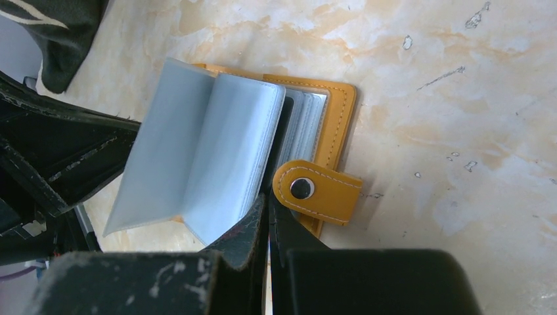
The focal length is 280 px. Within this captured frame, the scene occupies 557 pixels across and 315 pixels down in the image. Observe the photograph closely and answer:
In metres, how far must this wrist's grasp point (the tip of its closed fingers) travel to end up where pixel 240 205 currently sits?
0.017

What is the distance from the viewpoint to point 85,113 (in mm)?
182

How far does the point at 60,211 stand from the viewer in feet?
0.578

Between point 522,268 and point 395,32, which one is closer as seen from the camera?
point 522,268

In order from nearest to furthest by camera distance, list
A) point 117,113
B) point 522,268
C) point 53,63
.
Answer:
point 522,268 < point 117,113 < point 53,63

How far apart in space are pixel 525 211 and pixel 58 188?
23.4 cm

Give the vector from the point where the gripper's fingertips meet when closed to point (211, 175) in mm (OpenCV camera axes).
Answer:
(-34, -11, 10)

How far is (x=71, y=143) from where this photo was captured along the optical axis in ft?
0.568

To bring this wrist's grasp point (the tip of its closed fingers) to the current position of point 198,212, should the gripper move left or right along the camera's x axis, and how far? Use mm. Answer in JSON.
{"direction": "left", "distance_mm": 43}

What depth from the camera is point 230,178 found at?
14.9 cm

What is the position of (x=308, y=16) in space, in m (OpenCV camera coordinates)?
(0.016, -0.078, 0.154)

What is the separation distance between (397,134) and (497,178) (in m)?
0.039

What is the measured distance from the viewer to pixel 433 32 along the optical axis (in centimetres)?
11.7

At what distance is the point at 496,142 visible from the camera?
103 millimetres

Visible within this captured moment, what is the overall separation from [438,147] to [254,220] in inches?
3.11

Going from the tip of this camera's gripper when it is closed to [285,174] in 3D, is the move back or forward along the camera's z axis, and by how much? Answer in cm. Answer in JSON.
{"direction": "back", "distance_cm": 3.1}

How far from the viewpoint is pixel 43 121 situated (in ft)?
0.528

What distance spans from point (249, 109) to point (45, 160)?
0.129 m

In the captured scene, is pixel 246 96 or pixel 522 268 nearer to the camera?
pixel 522 268

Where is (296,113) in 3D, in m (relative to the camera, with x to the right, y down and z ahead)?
(0.009, -0.023, 0.146)

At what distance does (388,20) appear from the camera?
0.420 feet

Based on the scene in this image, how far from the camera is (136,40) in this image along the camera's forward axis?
0.264m

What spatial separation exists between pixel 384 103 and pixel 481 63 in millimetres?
38

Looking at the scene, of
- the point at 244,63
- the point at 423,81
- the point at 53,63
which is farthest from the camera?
the point at 53,63

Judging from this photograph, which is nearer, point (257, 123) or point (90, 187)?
point (257, 123)

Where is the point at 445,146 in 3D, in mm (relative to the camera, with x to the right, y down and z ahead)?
(66, -5, 113)

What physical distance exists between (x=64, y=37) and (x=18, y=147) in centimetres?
22.5
